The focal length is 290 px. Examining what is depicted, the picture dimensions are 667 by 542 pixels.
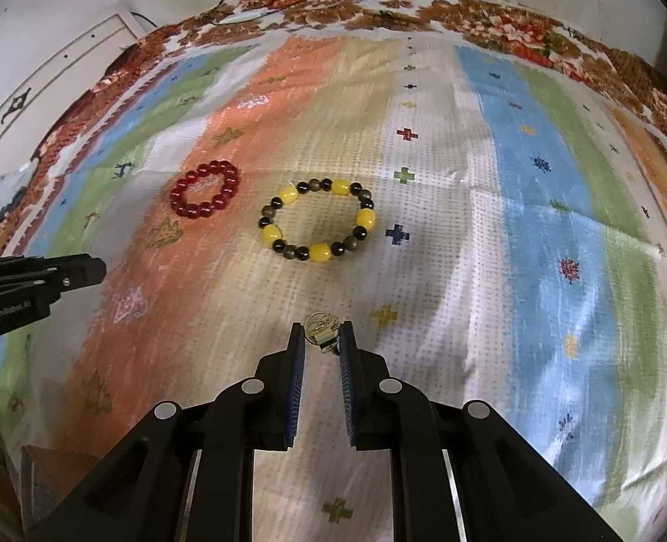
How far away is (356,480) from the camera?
4.72 inches

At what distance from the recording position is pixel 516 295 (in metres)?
0.16

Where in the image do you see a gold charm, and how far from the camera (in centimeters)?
(321,328), 12.4 centimeters

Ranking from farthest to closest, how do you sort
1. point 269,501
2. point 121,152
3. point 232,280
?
point 121,152 → point 232,280 → point 269,501

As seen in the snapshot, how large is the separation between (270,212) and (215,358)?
0.11 meters

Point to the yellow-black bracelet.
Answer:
(318, 221)

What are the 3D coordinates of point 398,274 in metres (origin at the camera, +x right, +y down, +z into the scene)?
(0.041, 0.002, 0.176)

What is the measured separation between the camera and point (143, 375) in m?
0.16

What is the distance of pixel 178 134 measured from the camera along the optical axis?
0.29 meters

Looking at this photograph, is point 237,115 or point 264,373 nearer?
point 264,373

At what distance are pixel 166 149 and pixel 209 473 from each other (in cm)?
34.7

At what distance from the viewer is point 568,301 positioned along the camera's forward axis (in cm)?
15.2

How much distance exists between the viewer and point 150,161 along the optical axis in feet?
0.89

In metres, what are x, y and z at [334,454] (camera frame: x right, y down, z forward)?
(0.001, 0.098, 0.129)

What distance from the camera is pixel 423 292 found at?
168mm

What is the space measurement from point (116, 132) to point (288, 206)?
1.333 ft

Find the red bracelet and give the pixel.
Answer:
(206, 189)

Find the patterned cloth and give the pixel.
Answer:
(536,221)

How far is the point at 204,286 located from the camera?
0.614 ft

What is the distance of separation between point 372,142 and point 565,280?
0.20 meters

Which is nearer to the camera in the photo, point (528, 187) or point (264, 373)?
point (264, 373)
